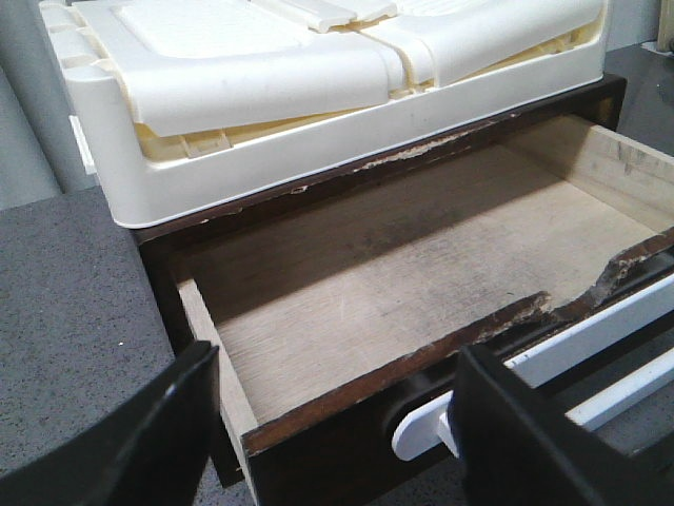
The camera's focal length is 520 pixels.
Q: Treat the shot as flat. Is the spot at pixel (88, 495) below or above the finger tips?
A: In the shot, the spot at pixel (88, 495) is below the finger tips.
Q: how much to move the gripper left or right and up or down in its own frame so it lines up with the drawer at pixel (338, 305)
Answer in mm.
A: Move the gripper 4 mm right and 81 mm down.
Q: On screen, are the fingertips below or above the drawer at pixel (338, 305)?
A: In the 2D image, the fingertips are below the drawer at pixel (338, 305).
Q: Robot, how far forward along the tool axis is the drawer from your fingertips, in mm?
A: Looks like 184 mm.
